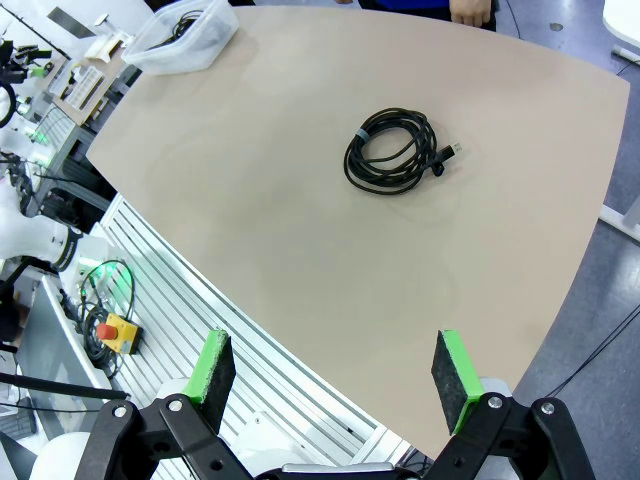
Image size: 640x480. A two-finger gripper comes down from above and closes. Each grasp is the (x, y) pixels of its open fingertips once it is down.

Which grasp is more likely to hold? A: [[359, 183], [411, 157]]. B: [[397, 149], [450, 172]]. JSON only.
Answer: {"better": "B", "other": "finger_hits_object"}

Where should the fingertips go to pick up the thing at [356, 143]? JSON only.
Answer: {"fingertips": [[373, 195], [396, 147]]}

